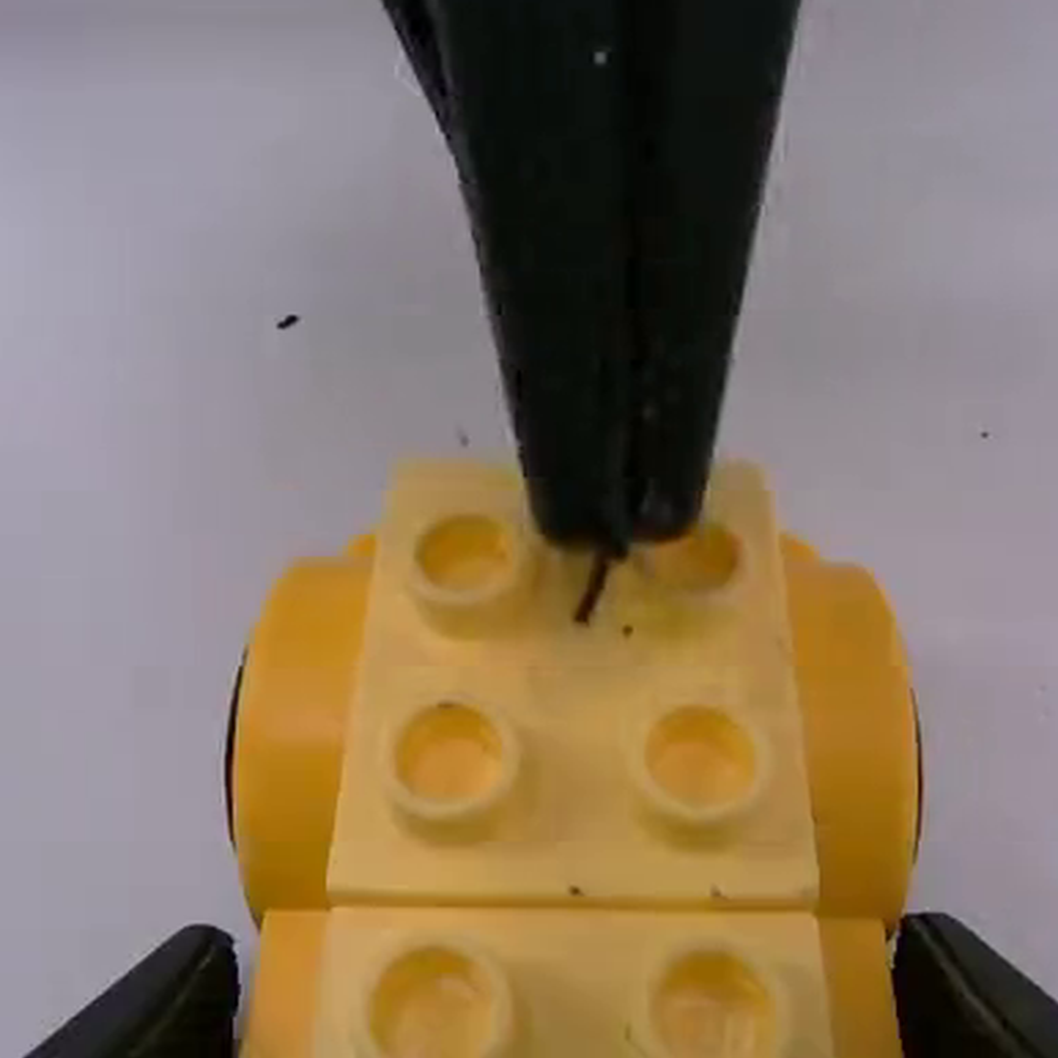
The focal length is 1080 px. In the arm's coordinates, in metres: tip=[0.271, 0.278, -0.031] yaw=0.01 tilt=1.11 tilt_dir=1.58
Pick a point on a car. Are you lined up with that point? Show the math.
Car: at (574, 746)
Going straight down, the gripper lands at: (578, 985)
Offset right in the image ≈ 0.000 m
Offset up in the image ≈ 0.005 m
Image right, in the arm's axes = (cos(yaw), sin(yaw)) = (cos(0.01), sin(0.01)) = (1.000, 0.010)
Image up, in the arm's axes = (-sin(yaw), cos(yaw)) = (-0.010, 1.000)
Move = offset right × image right + offset up × image up = 0.000 × (1.000, 0.010) + 0.005 × (-0.010, 1.000) = (0.000, 0.005) m
New position = tip + move = (0.271, 0.278) + (0.000, 0.005) = (0.271, 0.283) m
Length of the move = √(0.000² + 0.005²) = 0.005 m
Lined up (within 0.02 m)? 0.005 < 0.02, so yes
